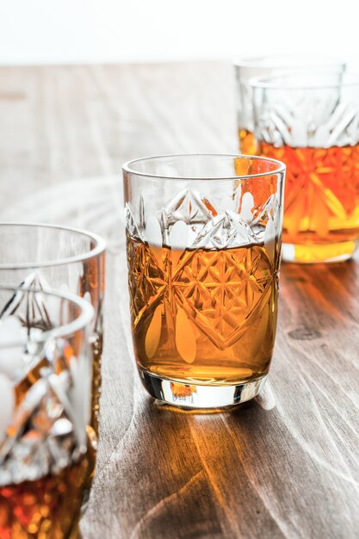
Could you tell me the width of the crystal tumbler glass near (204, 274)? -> 6.1 centimetres.
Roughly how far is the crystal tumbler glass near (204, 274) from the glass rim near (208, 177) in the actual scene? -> 3.9 centimetres.
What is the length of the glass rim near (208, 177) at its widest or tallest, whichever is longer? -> 6.7 centimetres.
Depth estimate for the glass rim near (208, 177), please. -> 57.0 centimetres.
